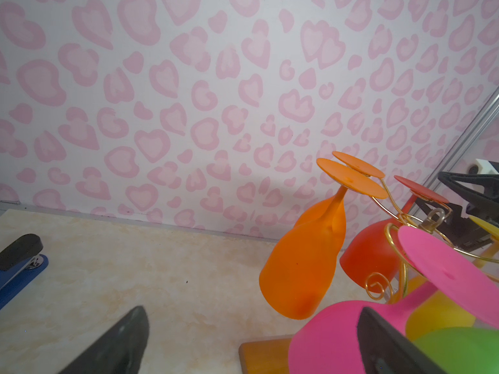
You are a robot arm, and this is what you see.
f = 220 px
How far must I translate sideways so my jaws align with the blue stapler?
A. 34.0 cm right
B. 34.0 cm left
B

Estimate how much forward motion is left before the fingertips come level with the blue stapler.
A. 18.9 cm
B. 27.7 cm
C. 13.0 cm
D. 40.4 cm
A

